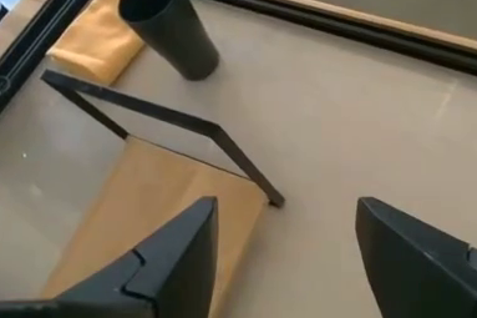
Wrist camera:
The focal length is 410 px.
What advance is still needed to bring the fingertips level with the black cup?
~39.2 cm.
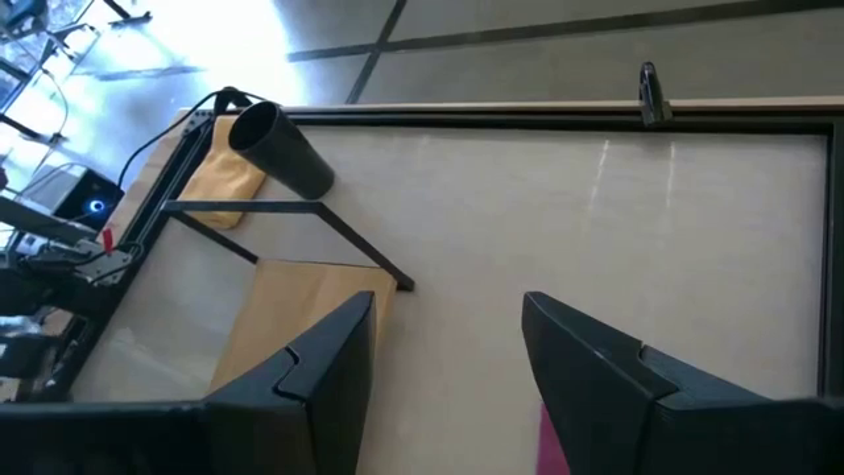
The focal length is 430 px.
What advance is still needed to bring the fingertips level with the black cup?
~40.4 cm.
